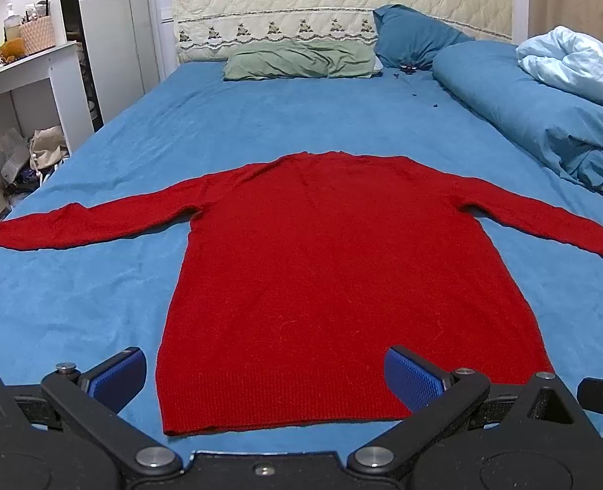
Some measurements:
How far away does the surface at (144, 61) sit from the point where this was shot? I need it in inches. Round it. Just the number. 63
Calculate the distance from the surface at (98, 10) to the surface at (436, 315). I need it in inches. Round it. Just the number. 61
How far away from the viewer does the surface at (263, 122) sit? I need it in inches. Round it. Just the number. 36
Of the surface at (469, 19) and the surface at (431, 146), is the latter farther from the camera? Nope
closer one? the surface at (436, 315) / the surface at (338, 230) surface at (436, 315)
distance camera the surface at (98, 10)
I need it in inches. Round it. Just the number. 42
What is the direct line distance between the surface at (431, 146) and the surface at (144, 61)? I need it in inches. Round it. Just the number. 61
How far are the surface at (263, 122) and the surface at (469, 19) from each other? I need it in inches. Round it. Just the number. 55
